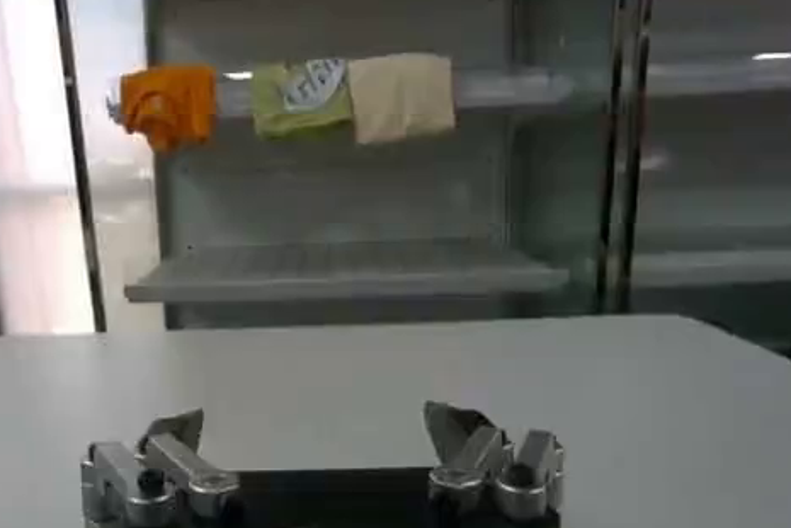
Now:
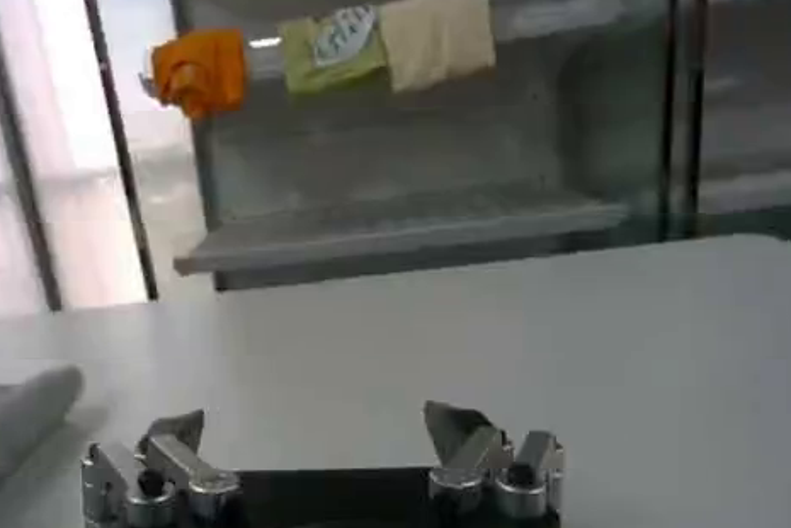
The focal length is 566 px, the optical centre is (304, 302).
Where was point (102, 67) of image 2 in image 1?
[68, 81]
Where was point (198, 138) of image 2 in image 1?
[160, 168]
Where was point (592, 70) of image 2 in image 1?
[543, 141]
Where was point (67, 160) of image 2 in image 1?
[21, 174]
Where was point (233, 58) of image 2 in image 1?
[204, 94]
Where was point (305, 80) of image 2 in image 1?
[272, 124]
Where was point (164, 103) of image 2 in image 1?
[129, 130]
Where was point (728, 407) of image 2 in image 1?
[658, 489]
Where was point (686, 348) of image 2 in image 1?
[621, 425]
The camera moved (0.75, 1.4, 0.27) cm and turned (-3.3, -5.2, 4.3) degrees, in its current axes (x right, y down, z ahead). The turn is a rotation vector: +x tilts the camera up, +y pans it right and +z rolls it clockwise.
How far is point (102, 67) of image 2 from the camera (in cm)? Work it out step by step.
Match in image 1: (68, 81)
Lens distortion: small
Without the rotation = (68, 81) rotated by (3.3, 5.2, -4.3) degrees = (105, 67)
Disparity in x = 105 - 102 = 3 px, too small to triangulate
Estimated depth ≈ 100.9 cm
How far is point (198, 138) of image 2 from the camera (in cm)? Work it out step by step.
Match in image 1: (160, 168)
Lens distortion: small
Without the rotation = (160, 168) rotated by (3.3, 5.2, -4.3) degrees = (201, 145)
Disparity in y = 145 - 138 = 7 px, too small to triangulate
Estimated depth ≈ 147.8 cm
